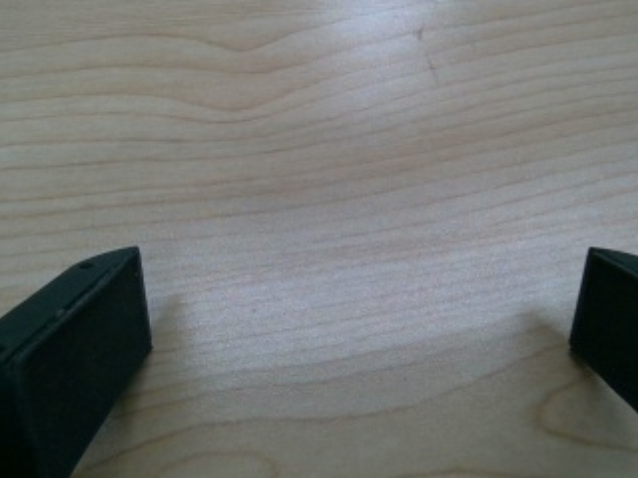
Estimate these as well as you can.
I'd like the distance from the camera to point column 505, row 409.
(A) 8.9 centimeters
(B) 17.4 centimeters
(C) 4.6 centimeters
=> A
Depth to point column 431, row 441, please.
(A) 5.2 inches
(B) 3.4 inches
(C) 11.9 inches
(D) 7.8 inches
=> B
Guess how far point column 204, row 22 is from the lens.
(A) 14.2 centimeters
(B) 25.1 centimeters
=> A
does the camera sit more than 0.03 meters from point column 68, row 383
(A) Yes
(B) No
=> A
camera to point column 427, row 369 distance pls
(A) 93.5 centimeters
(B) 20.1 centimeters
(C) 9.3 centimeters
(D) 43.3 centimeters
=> C
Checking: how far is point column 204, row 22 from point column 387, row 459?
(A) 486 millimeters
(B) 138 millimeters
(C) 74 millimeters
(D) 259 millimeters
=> B
